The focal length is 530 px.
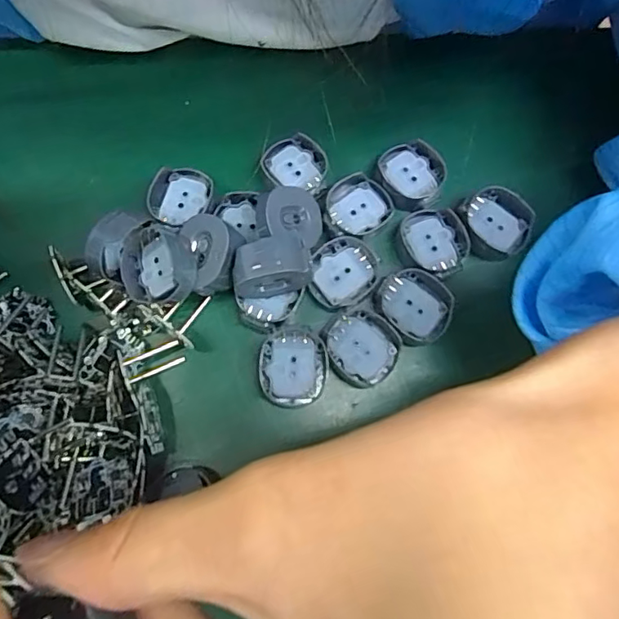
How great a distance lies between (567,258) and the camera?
0.128m

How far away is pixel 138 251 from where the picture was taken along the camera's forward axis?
200 millimetres

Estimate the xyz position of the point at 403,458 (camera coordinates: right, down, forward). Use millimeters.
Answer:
(15, 23, 92)

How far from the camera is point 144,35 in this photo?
21.7 centimetres

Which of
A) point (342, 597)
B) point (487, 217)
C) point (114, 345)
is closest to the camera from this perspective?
point (342, 597)

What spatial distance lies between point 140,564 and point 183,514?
11 mm

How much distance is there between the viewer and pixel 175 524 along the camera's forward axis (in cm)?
10.0

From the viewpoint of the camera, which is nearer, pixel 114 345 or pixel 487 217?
pixel 114 345

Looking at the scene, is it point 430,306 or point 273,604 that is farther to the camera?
point 430,306

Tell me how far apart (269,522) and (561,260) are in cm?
9.0

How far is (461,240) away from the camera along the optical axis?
0.210m

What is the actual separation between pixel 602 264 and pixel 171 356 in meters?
0.146

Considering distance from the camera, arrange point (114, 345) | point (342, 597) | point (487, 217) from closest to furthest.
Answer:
point (342, 597) → point (114, 345) → point (487, 217)

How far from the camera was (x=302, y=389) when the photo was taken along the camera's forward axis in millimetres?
202

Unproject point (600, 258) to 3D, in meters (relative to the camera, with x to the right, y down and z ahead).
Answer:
(0.064, -0.012, 0.119)

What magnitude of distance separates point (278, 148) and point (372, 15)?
0.065m

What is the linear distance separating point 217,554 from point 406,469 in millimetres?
34

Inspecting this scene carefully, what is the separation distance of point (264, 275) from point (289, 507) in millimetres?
104

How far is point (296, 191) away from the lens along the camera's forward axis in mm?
202

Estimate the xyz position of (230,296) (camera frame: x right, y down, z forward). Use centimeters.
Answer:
(-3.1, -0.6, 20.9)

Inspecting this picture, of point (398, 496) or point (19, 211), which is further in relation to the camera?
point (19, 211)

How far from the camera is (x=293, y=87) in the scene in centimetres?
24.1

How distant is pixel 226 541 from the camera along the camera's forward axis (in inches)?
3.67
